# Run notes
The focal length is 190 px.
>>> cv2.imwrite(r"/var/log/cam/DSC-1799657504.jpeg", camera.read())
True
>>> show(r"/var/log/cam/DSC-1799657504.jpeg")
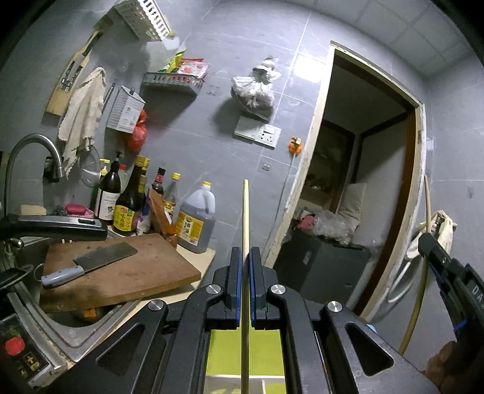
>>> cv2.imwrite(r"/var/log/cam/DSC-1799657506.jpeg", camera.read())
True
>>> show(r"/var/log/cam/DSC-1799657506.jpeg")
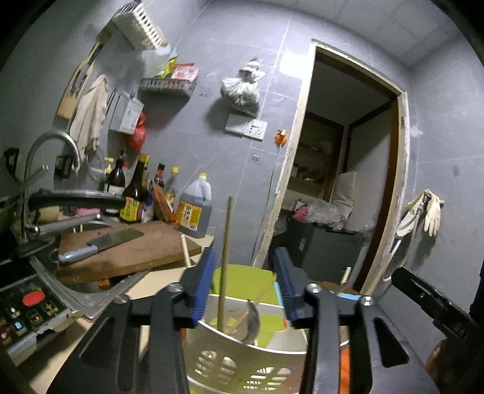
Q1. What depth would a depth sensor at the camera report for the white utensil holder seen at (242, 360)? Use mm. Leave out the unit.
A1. 120

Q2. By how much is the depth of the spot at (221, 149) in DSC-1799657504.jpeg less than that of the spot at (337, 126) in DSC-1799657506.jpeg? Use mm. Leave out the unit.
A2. 1258

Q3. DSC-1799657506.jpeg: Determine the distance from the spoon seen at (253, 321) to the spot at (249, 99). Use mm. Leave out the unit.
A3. 764

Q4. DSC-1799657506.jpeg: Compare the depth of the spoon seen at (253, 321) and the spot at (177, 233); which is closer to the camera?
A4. spoon seen at (253, 321)

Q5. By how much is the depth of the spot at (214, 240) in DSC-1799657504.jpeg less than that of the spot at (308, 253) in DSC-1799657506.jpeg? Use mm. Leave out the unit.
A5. 444

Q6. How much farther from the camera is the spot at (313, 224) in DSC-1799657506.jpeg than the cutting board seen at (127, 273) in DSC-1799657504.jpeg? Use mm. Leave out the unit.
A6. 990

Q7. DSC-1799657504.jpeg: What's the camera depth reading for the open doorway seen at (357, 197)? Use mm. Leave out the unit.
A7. 1510

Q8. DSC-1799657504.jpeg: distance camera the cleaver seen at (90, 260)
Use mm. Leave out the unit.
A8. 303

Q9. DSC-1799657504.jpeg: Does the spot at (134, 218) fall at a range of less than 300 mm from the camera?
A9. No

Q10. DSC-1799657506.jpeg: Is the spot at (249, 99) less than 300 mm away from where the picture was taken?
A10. No

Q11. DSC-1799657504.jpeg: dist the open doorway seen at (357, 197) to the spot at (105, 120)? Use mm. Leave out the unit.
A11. 1894

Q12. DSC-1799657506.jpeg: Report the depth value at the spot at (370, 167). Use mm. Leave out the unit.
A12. 1344

